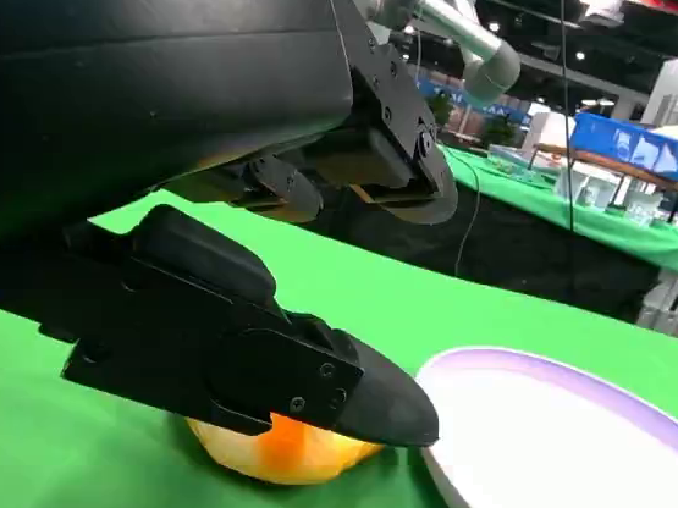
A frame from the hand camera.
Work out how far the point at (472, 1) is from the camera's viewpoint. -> 157.6 cm.
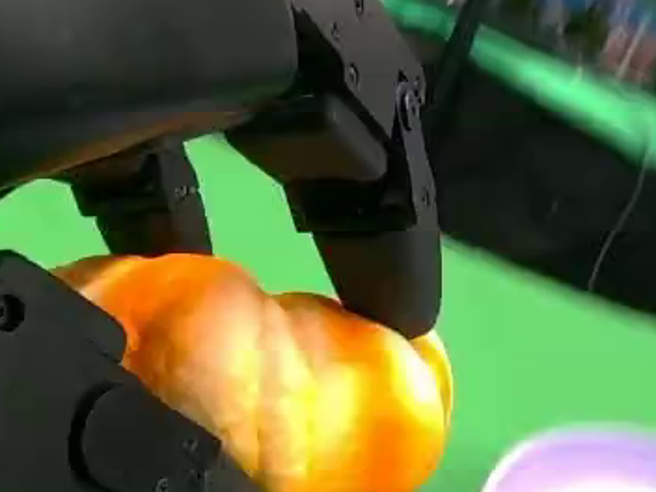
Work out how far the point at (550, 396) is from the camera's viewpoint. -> 31.3 cm.
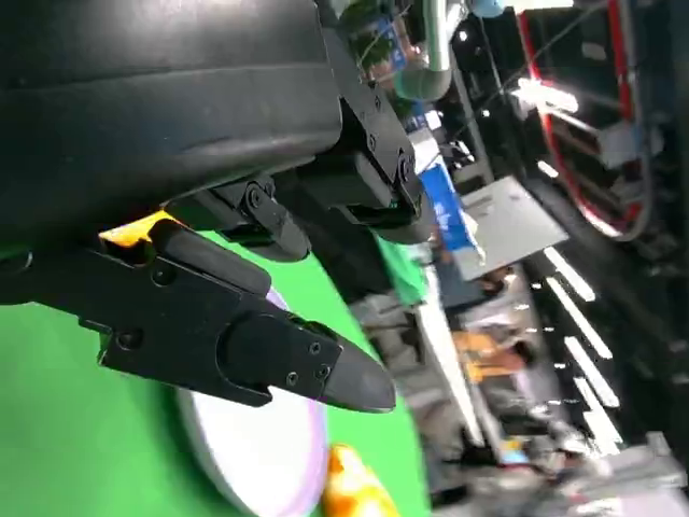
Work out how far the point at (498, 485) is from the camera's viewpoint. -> 244.9 cm.
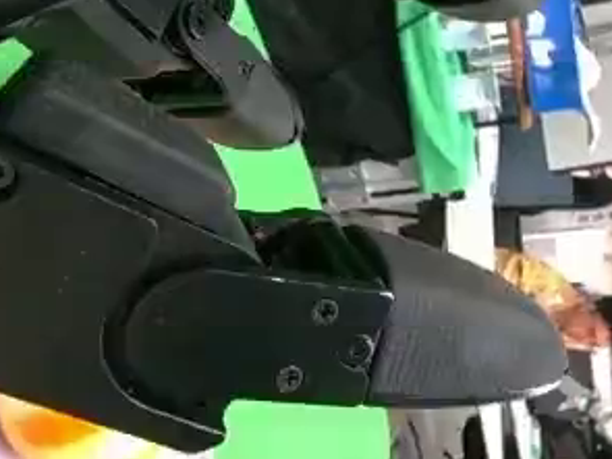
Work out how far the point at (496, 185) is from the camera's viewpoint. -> 188.2 cm.
